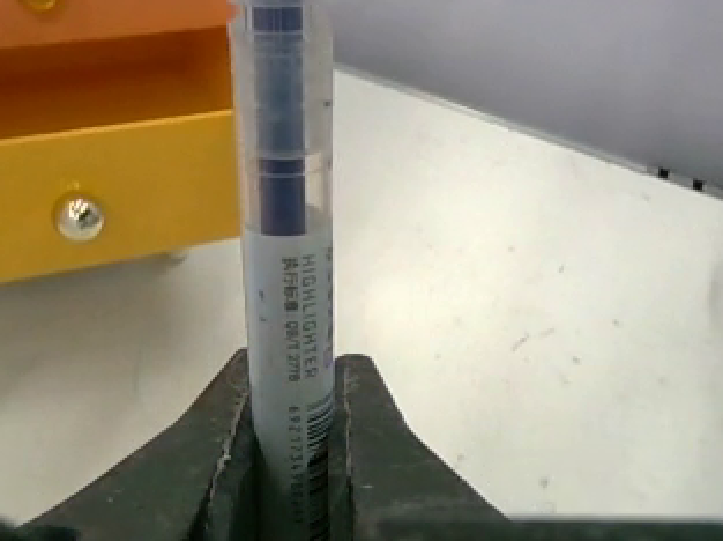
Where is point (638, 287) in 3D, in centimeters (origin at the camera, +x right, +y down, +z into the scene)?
(19.4, 1.2, 64.2)

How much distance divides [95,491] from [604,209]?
0.653m

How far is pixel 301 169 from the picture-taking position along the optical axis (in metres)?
0.093

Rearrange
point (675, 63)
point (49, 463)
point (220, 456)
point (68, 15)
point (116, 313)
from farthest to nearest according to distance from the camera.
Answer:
1. point (675, 63)
2. point (116, 313)
3. point (49, 463)
4. point (68, 15)
5. point (220, 456)

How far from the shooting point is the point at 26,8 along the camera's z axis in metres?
0.406

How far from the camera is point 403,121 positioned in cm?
74.0

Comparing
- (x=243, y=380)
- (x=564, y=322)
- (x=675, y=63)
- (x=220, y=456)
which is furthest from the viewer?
(x=675, y=63)

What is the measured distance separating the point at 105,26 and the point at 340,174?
27.1 centimetres

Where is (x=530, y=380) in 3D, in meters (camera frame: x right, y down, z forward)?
(0.103, 0.067, 0.561)

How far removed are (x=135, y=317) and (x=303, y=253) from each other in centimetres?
46.5

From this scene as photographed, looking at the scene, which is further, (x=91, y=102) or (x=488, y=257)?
(x=488, y=257)

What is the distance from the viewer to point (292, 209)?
94mm

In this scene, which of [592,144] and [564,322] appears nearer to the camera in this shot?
[564,322]

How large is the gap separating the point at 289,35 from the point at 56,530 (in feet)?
0.162

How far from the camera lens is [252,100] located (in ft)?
0.294

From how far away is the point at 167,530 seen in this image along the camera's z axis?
0.077m

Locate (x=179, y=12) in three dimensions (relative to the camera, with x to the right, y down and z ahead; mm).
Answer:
(-90, -127, 444)

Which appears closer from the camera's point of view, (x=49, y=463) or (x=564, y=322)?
(x=49, y=463)

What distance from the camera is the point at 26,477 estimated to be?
45.4 cm

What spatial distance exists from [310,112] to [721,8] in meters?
0.702

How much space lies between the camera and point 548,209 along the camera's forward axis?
2.263 ft

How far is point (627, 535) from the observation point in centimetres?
3.5

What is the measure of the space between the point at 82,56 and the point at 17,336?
0.163 m
